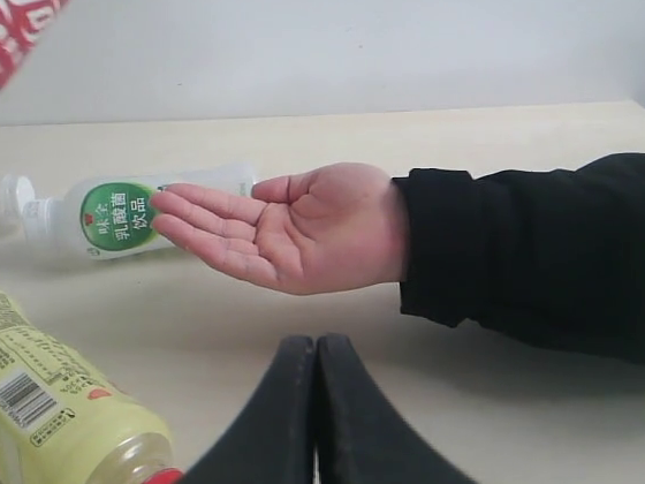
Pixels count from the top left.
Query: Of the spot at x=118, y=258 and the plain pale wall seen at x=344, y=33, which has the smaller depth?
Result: The spot at x=118, y=258.
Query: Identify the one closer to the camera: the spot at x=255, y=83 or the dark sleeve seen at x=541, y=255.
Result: The dark sleeve seen at x=541, y=255.
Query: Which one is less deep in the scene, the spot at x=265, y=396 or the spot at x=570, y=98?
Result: The spot at x=265, y=396.
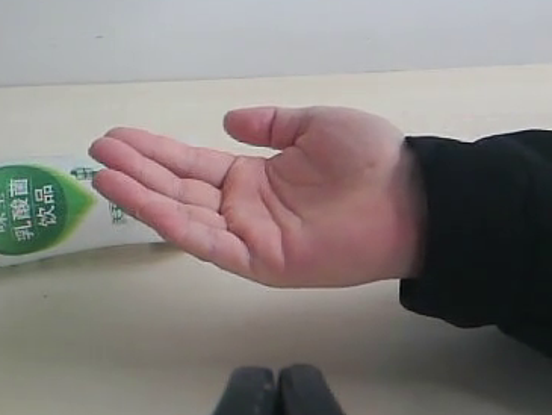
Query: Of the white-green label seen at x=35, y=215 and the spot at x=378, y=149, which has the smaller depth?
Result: The spot at x=378, y=149.
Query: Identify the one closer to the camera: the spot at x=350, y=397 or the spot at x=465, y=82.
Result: The spot at x=350, y=397.
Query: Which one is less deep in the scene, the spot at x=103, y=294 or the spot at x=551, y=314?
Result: The spot at x=551, y=314.
